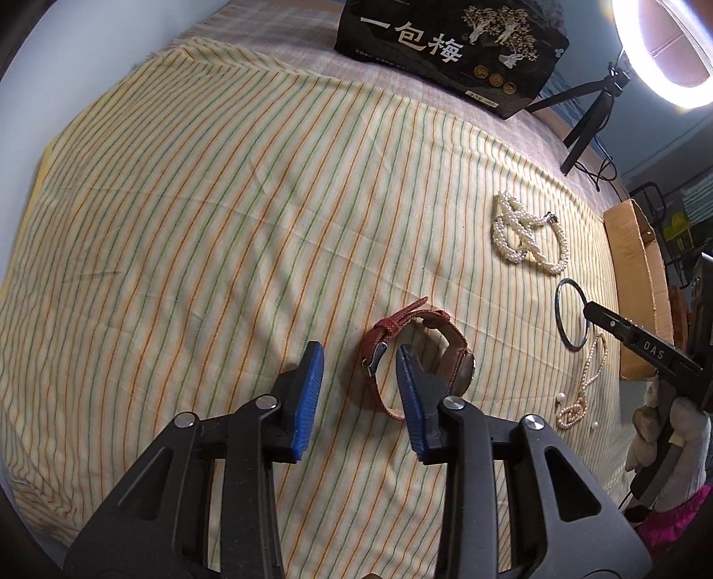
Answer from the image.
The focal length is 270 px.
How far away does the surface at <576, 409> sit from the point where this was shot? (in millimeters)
Approx. 176 millimeters
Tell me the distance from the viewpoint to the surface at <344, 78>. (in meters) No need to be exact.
Approx. 0.20 meters
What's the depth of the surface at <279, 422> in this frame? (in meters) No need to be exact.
Approx. 0.07 meters
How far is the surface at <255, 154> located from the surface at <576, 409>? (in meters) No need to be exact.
Approx. 0.34 meters
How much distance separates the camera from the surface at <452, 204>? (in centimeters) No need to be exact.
Approx. 19 centimeters
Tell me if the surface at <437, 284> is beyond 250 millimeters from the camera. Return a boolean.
False
